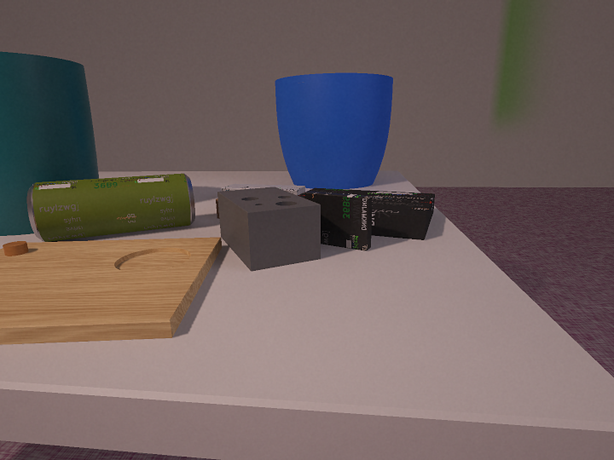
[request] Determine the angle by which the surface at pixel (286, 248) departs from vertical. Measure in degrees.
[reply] 0
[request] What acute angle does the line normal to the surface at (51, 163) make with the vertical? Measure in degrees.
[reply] 87
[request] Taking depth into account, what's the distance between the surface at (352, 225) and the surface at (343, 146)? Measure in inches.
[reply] 11.1
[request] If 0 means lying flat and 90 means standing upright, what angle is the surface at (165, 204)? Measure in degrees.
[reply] 85
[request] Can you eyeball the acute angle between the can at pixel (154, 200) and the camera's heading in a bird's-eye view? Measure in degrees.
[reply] 66
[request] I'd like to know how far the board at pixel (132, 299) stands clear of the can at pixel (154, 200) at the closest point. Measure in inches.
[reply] 0.5
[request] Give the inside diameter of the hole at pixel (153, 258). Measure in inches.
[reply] 2.0
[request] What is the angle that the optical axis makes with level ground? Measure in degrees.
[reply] 16
